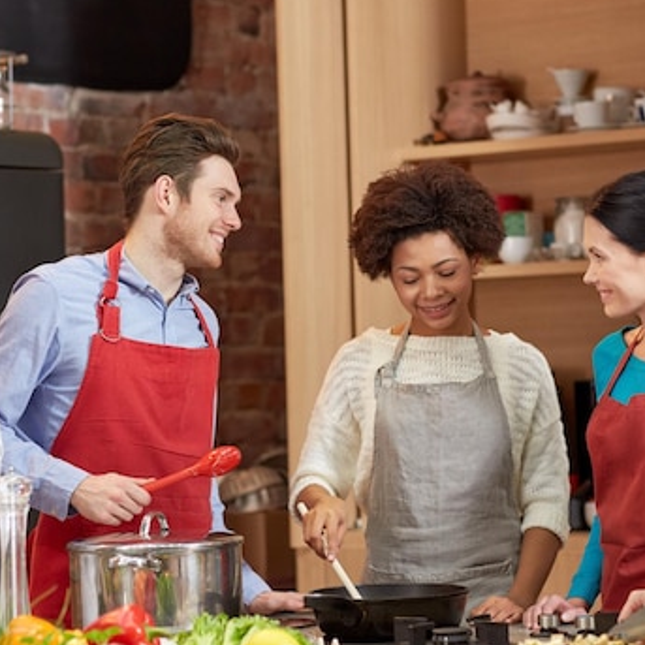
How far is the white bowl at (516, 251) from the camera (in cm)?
473.0
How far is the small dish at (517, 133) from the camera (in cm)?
469.1
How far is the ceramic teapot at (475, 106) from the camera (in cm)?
476.2
